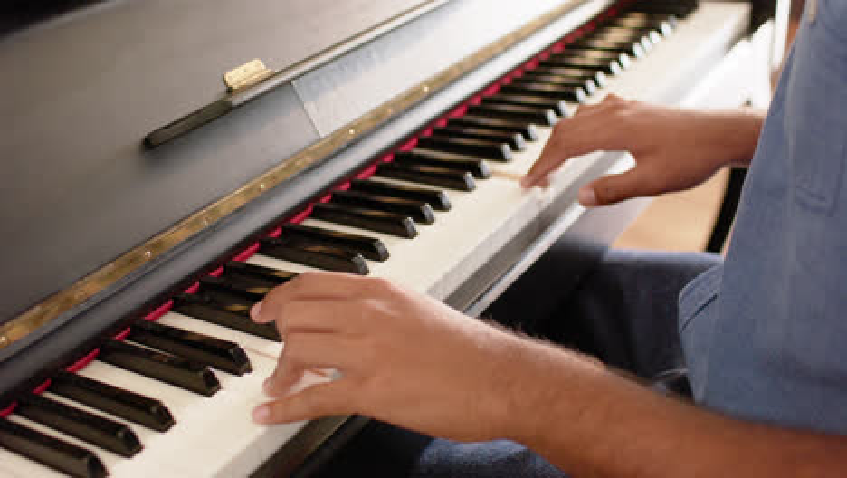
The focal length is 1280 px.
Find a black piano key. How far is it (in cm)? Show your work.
Position in the image: (78, 424)
Edges: (19, 401), (140, 448)
Apparent span = √((140 − 19)² + (448 − 401)²) = 130 px
Physical span ≈ 8.6 cm
Depth = focal length × physical span / apparent span = 1280 × 8.6 / 130 = 84.7 cm
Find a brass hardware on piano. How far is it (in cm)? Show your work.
Position in the image: (247, 75)
Edges: (225, 84), (270, 69)
Apparent span = √((270 − 225)² + (84 − 69)²) = 47 px
Physical span ≈ 3.9 cm
Depth = focal length × physical span / apparent span = 1280 × 3.9 / 47 = 106.2 cm
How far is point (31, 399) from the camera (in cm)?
87.7
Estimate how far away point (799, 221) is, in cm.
79.3
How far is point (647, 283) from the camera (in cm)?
124.7
